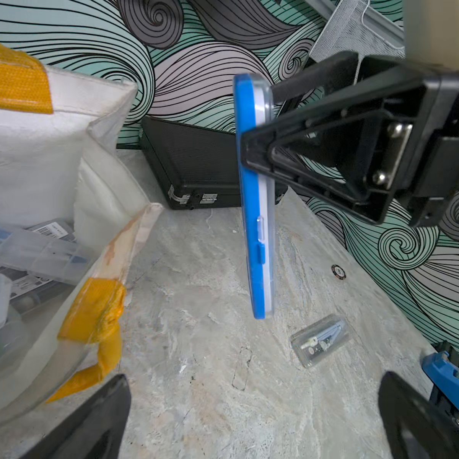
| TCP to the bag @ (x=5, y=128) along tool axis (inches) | 6 |
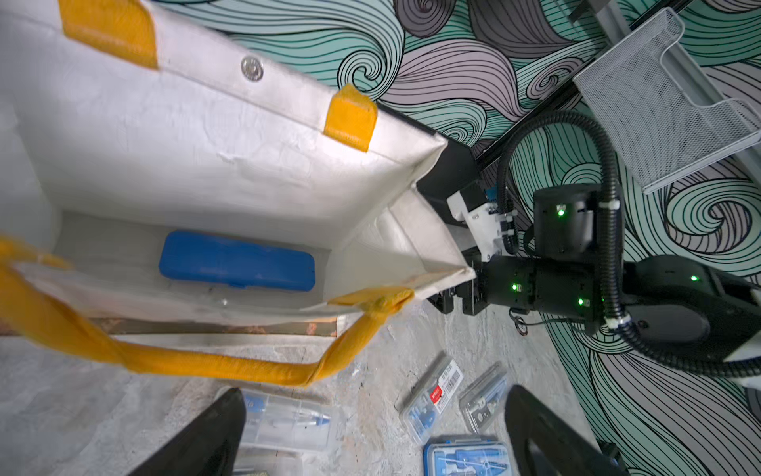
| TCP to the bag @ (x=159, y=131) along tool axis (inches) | 5 |
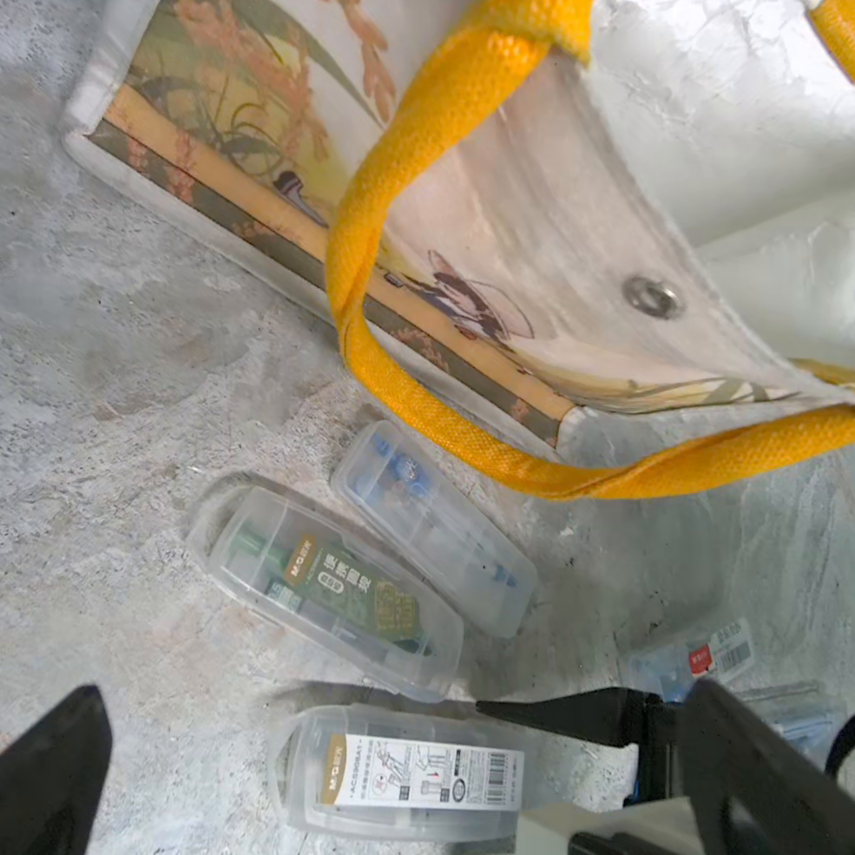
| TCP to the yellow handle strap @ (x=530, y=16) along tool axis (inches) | 2 |
